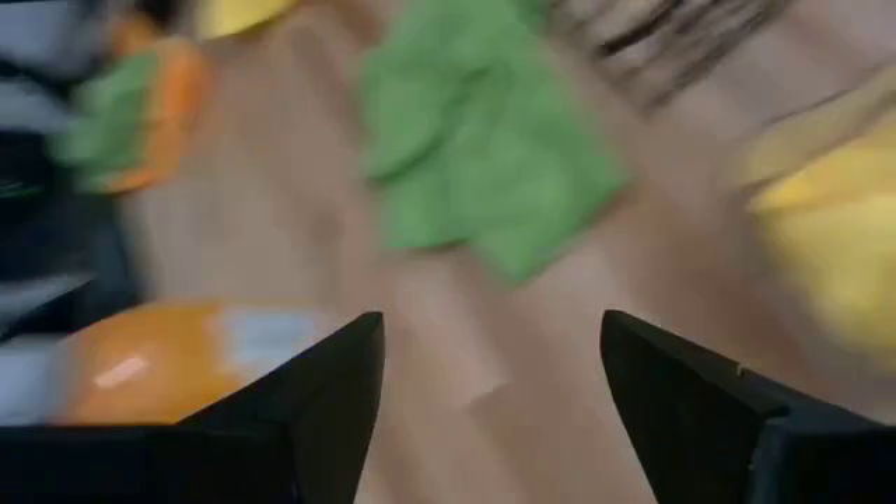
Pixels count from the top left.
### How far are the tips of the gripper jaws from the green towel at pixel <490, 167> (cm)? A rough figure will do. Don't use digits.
twenty-five centimetres

